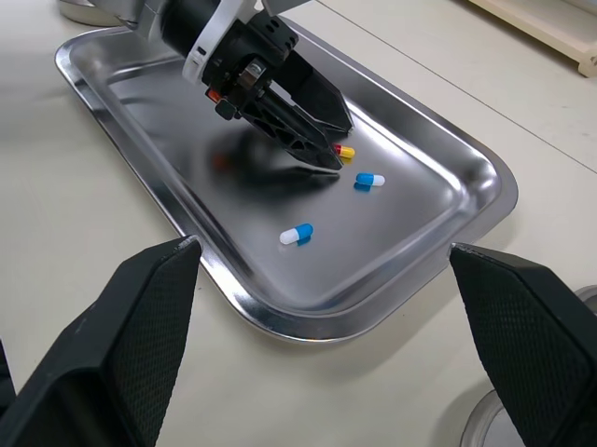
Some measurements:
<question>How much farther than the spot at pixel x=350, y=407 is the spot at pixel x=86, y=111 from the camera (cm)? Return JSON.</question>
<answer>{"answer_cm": 10.6}</answer>
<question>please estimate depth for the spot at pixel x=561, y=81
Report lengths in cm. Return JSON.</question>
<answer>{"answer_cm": 41.9}</answer>
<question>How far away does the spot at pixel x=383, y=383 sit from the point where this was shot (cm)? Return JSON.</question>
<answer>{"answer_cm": 16.5}</answer>
